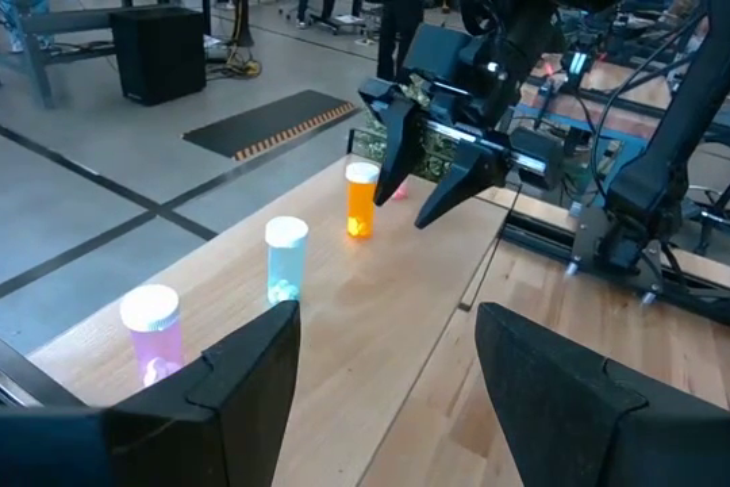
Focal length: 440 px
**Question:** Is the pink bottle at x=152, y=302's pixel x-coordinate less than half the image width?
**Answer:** yes

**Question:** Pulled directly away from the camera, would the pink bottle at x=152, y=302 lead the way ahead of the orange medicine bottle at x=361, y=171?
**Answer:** no

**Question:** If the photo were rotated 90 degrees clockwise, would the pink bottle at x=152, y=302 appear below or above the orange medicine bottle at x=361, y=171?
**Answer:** above

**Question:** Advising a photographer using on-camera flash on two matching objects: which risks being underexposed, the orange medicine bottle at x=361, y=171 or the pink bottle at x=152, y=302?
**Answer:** the orange medicine bottle

